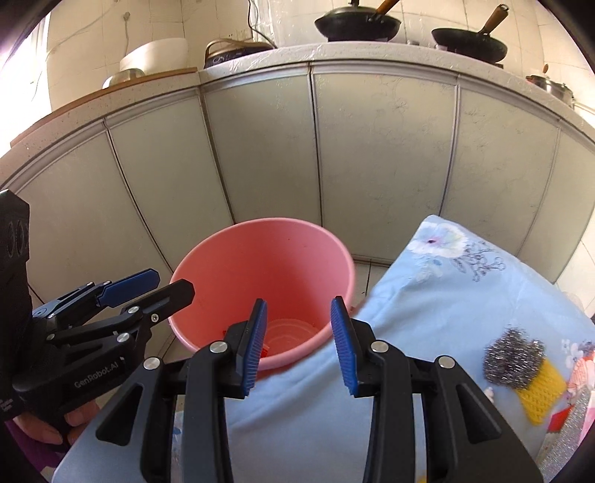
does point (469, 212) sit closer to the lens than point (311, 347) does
No.
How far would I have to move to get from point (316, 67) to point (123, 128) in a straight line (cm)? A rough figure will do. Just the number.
53
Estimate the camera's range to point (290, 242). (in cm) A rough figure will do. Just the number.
35
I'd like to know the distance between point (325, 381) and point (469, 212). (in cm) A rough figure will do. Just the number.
71
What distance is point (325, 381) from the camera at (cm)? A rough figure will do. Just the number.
17
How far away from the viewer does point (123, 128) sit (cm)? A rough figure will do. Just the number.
39
